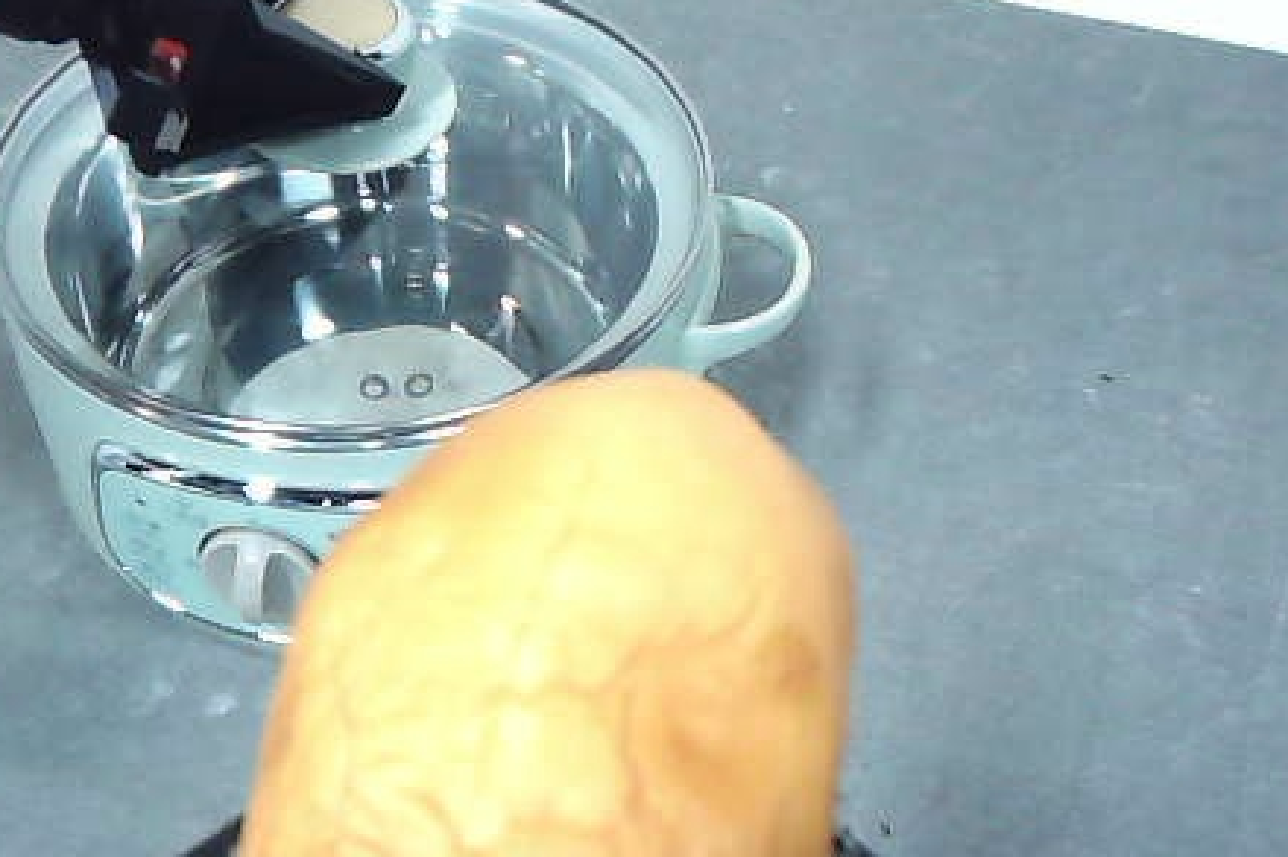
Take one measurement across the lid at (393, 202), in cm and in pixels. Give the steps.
Physical span ≈ 23.6 cm
Edge pixels: (21, 325), (685, 107)
Apparent span = √((685 - 21)² + (325 - 107)²) = 699 px
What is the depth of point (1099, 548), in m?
0.53
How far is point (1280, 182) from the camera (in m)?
0.66
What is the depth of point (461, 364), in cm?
56.1
